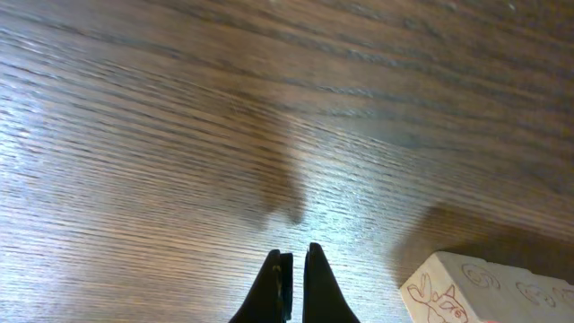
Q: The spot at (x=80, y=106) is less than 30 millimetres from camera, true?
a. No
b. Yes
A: a. No
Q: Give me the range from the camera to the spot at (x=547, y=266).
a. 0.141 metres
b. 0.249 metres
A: a. 0.141 metres
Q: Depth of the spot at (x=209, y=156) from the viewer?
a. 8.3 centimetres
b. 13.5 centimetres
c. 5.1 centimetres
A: a. 8.3 centimetres
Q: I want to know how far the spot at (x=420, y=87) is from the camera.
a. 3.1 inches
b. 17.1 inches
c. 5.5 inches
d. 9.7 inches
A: a. 3.1 inches
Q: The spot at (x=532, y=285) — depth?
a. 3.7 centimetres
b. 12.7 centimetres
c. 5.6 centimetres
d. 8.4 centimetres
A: b. 12.7 centimetres
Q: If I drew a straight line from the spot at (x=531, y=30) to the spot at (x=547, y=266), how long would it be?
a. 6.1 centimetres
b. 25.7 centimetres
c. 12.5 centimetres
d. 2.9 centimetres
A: c. 12.5 centimetres
